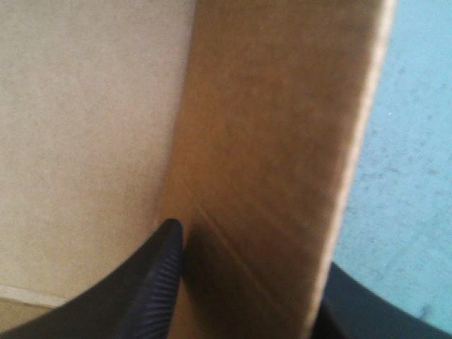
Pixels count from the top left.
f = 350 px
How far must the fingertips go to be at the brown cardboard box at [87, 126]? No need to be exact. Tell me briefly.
Something like 9 centimetres.
